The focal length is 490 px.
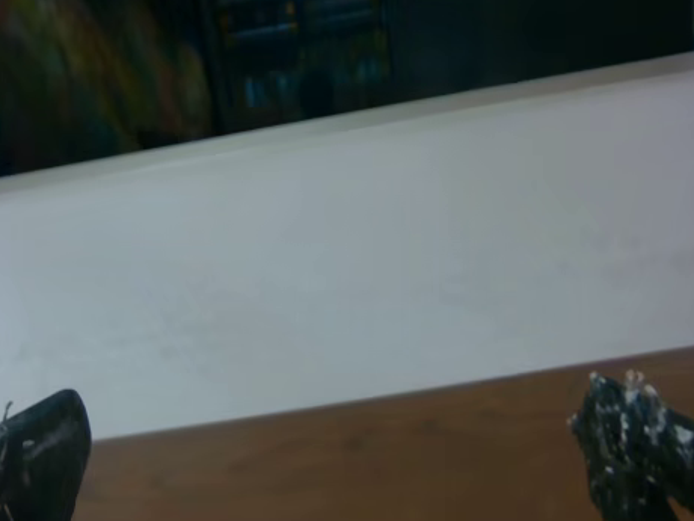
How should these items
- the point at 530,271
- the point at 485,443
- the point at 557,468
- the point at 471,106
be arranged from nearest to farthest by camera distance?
the point at 557,468 → the point at 485,443 → the point at 471,106 → the point at 530,271

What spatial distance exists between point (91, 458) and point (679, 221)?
32.20 inches

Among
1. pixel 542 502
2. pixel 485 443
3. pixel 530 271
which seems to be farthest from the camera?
pixel 530 271

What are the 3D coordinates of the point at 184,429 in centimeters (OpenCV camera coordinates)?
(-22.4, 23.4, 66.5)

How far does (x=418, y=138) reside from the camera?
588 mm

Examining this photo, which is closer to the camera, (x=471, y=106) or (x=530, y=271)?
(x=471, y=106)

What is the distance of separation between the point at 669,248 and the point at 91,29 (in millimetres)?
819

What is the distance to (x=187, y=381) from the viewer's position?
64.8 centimetres

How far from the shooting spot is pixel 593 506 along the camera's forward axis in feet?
1.468

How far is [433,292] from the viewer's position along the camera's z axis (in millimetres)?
634

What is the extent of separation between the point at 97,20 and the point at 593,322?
0.783 metres

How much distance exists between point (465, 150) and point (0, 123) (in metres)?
0.655

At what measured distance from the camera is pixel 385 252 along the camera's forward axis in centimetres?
61.8

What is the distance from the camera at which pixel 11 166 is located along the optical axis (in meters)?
0.693

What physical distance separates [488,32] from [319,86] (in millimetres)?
233

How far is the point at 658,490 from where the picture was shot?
3.22 inches

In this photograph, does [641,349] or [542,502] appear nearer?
[542,502]

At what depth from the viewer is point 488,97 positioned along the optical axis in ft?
1.961

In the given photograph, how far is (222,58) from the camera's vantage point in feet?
2.167

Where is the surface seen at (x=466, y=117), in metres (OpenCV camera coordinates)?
(0.141, -0.170, 0.585)

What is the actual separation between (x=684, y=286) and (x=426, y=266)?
0.335m

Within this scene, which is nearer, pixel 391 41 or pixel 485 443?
pixel 485 443

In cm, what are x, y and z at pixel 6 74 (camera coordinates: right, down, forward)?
(-48.5, -26.5, 66.4)
